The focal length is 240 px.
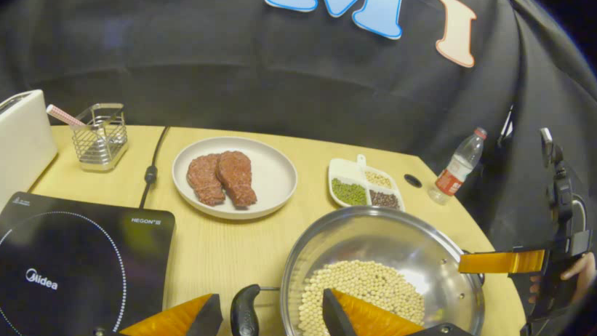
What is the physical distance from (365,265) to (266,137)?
1.326 feet

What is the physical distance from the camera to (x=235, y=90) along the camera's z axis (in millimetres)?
504

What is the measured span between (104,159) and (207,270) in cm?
28.6

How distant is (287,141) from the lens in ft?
1.880

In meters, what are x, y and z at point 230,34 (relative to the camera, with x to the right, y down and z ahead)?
(-0.137, -0.334, 0.413)

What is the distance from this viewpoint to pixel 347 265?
28.0cm

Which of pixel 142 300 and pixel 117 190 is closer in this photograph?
pixel 142 300

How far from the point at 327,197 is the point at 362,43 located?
0.440 meters

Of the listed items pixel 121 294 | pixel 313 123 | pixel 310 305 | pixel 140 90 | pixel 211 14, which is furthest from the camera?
pixel 313 123

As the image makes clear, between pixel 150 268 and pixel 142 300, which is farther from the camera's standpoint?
pixel 150 268

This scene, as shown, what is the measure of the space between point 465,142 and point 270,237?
506 mm

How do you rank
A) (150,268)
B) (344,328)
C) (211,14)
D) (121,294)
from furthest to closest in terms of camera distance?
1. (211,14)
2. (150,268)
3. (121,294)
4. (344,328)

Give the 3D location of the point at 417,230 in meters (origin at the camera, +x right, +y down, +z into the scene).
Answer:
(0.173, 0.097, 0.293)

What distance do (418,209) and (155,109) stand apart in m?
0.671

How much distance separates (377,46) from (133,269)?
68.9 centimetres

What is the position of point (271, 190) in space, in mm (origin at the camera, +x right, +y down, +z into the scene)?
(-45, 43, 386)

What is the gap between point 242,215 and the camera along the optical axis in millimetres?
298

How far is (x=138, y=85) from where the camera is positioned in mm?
418

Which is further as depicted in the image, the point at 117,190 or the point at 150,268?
the point at 117,190

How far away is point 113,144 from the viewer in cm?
32.2

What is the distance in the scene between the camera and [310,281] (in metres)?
0.242

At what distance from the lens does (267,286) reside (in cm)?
24.4

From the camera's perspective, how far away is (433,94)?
630 millimetres
